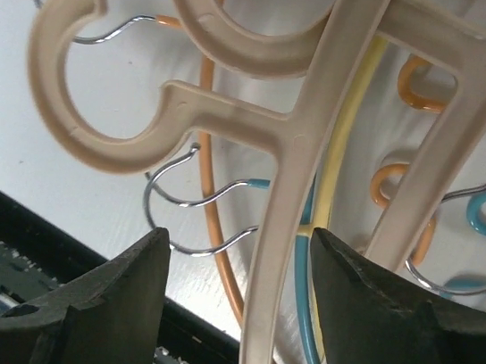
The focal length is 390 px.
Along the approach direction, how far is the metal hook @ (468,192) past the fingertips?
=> Roughly 2.5 cm.
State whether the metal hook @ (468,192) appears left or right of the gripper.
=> Right, that's it.
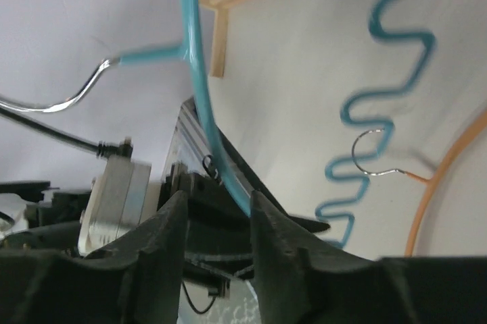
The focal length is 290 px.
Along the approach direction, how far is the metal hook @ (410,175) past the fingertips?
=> Roughly 9.0 cm.
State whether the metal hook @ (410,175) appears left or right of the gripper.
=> Right, that's it.
